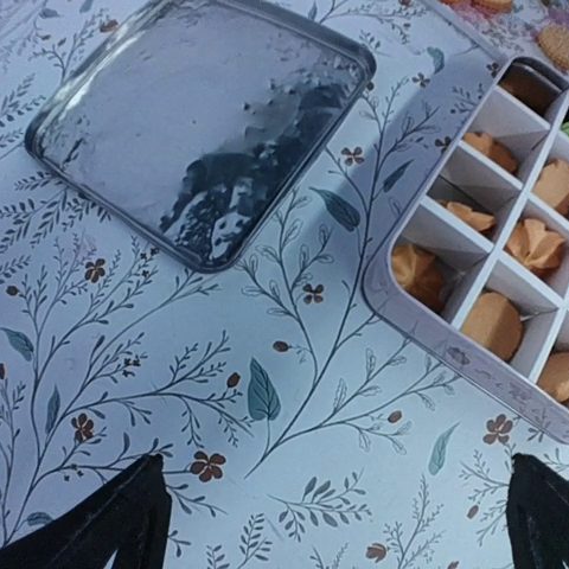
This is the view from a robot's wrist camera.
Q1. In order to align with the tray at x=199, y=113, should the arm translate left or right?
A1. Left

Q2. What vertical correction in the tool frame aligns the tool tip with the tray at x=199, y=113?
A2. Up by 8.2 centimeters

Q3. Along the viewing direction, how far away is the tray at x=199, y=113?
A3. 22.9 centimeters

